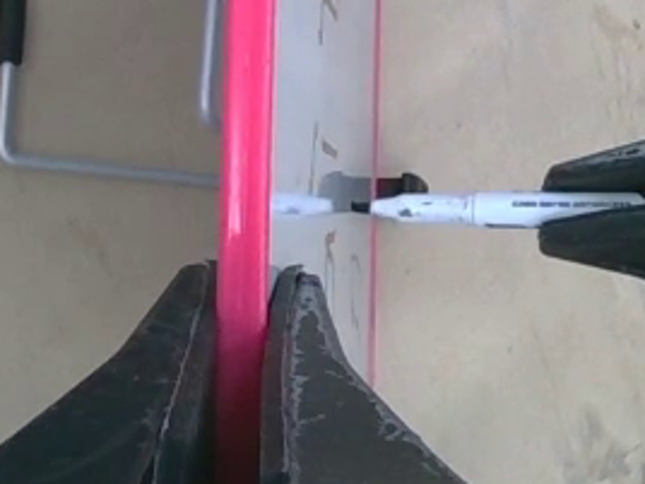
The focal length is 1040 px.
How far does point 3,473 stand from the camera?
3.10 inches

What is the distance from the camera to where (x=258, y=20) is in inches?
4.86

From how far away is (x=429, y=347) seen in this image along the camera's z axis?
455mm

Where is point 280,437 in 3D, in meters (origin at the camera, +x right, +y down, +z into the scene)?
(-0.004, 0.016, 0.089)

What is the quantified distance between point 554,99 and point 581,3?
0.05 metres

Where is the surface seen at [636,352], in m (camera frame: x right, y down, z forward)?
(0.152, 0.052, 0.512)

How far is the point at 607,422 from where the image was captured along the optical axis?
502 millimetres

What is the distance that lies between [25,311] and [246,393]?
0.28 metres

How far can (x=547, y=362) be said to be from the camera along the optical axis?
48.6cm

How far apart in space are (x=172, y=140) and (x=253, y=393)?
0.964 ft

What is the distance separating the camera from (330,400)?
0.10m

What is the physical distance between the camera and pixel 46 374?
37.7cm

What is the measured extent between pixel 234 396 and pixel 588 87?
42.1 centimetres

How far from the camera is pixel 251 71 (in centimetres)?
12.3

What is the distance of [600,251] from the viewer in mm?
268

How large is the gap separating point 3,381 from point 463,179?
0.702ft

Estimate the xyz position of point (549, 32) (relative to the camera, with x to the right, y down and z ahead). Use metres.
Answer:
(0.109, -0.101, 0.491)

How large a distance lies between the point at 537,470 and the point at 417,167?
14.9cm
